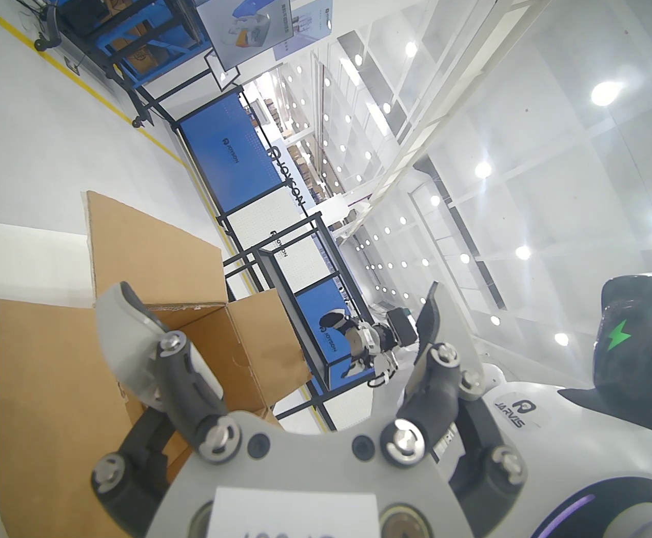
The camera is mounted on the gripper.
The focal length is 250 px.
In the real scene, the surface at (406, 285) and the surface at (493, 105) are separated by 4.54 metres, point to point.
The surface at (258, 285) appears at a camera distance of 3.24 metres.
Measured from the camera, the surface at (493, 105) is 4.23 metres away.
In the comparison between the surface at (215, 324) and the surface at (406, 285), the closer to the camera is the surface at (215, 324).
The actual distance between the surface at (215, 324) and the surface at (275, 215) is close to 2.91 metres.
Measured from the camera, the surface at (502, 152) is 4.49 metres away.
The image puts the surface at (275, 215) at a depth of 3.25 metres.
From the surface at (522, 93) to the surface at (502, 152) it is 0.95 metres.
